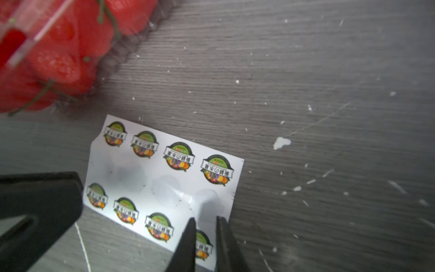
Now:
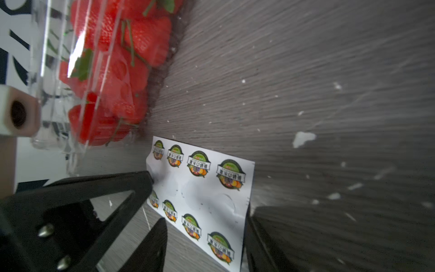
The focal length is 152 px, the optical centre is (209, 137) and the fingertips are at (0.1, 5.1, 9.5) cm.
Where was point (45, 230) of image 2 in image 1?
out of view
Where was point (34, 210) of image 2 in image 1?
out of view
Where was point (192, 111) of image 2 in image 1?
[173, 95]
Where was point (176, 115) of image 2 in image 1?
[148, 95]
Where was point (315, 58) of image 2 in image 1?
[298, 82]
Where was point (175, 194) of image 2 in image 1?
[140, 190]
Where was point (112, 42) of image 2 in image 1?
out of view
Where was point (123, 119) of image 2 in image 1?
[53, 82]
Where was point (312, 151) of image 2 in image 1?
[287, 153]
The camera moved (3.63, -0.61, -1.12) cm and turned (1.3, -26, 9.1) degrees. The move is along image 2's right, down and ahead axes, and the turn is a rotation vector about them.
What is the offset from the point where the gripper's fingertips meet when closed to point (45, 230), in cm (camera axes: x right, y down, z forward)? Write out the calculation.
Match in image 1: out of view, so can't triangulate
Depth: about 8.6 cm
Right of the camera: about -9.3 cm
Down from the camera: about 4.9 cm
From the fingertips = (right, down, depth) - fingertips = (-9.3, 4.9, 8.6) - (0.1, 5.1, 9.5) = (-9.4, -0.2, -0.9) cm
Would closing now pinch that exact spot? no
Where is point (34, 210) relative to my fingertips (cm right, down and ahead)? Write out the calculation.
Match in image 1: out of view, so can't triangulate
Depth: about 8.2 cm
Right of the camera: about -9.5 cm
Down from the camera: about 3.7 cm
From the fingertips = (right, down, depth) - fingertips = (-9.5, 3.7, 8.2) - (0.1, 5.1, 9.5) = (-9.6, -1.4, -1.3) cm
Would closing now pinch that exact spot? no
